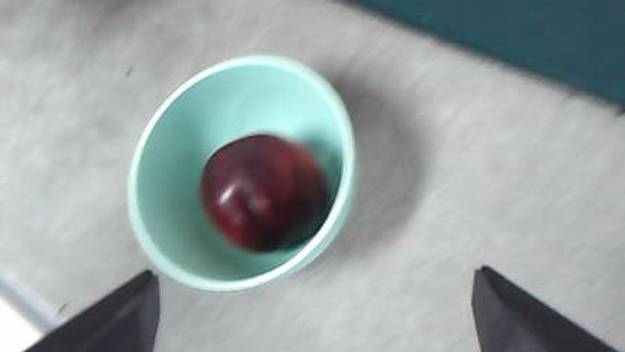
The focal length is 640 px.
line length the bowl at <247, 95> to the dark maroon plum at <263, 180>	6.9cm
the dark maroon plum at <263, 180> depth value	30.5cm
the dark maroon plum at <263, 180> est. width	6.1cm
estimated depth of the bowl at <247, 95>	35.6cm
